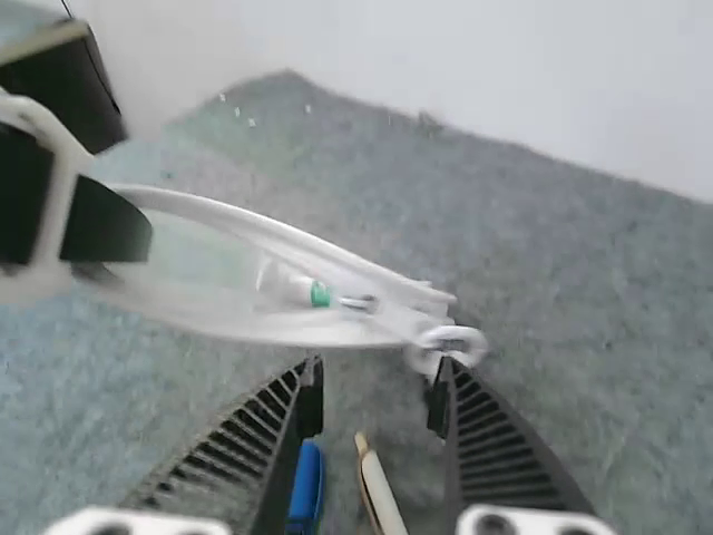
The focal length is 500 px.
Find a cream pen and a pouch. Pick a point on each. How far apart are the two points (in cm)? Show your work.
Cream pen: pixel (378, 488), depth ≈ 24.8 cm
Pouch: pixel (224, 280), depth ≈ 18.7 cm
Gap in the image plane ≈ 11.9 cm
Depth gap = 24.8 − 18.7 = 6.1 cm
Total distance = √(gap in the image plane² + depth gap²) = √(11.9² + 6.1²) = 13.4 cm
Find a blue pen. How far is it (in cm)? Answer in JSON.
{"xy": [303, 485], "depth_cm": 25.4}
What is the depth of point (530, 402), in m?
0.281
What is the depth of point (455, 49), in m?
0.463
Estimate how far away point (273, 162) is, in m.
0.495
